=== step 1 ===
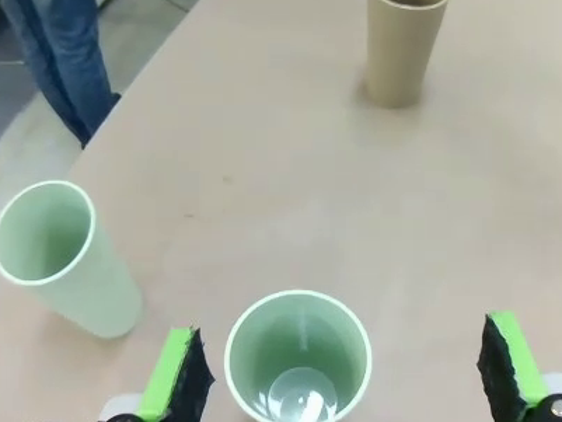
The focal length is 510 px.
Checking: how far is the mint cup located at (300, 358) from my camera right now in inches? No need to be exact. Roughly 16 inches from the viewpoint.
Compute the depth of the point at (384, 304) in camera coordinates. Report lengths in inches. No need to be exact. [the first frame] It's roughly 19 inches from the lens.
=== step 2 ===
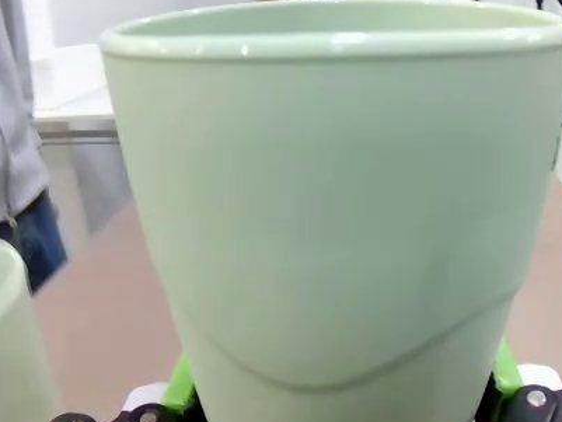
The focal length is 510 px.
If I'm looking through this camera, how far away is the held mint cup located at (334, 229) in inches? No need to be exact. It's 2 inches away.
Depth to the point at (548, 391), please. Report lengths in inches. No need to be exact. The depth is 4 inches.
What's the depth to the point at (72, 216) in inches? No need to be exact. I'd estimate 85 inches.
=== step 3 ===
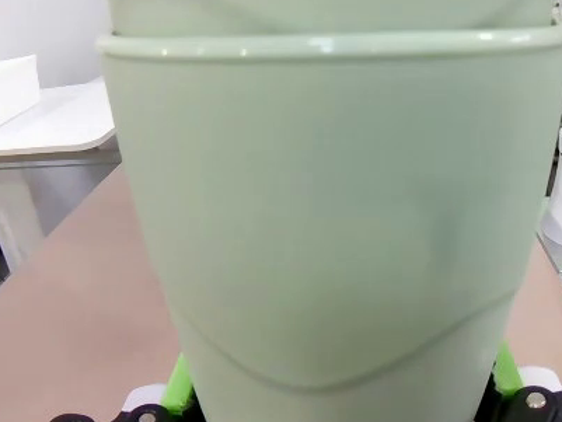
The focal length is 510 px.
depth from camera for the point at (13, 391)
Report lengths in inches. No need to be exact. I'd estimate 15 inches.
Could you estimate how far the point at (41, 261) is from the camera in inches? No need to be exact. Around 23 inches.
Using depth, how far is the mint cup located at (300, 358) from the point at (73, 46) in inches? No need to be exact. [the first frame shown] That's roughly 47 inches.
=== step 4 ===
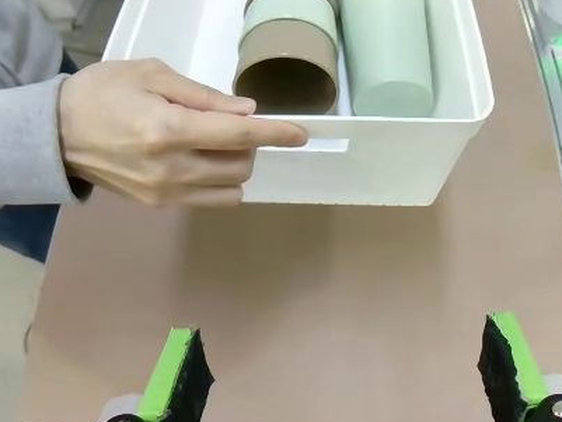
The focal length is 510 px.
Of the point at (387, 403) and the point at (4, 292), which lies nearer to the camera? The nearer one is the point at (387, 403).
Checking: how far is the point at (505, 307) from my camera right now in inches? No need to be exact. 19 inches or so.
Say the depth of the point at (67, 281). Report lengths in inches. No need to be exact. Roughly 22 inches.
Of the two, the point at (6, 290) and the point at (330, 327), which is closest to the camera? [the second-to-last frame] Pretty sure it's the point at (330, 327).
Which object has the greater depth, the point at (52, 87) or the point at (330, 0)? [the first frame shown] The point at (52, 87) is farther.
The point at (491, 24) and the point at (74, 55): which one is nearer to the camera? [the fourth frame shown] The point at (491, 24) is the nearer one.
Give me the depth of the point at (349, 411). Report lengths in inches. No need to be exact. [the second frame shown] I'd say 3 inches.
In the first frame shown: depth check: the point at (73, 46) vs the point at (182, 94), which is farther It's the point at (73, 46).
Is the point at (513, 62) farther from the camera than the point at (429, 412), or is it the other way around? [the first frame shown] The point at (513, 62), I'd say.
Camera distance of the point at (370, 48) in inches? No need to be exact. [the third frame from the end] Estimated at 2 inches.
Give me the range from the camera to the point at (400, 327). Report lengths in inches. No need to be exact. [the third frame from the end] Roughly 3 inches.
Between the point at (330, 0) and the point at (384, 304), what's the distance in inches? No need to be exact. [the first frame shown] Around 18 inches.
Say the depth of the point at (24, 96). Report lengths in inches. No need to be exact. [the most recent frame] 11 inches or so.
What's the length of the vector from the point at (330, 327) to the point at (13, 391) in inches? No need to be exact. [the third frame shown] About 16 inches apart.
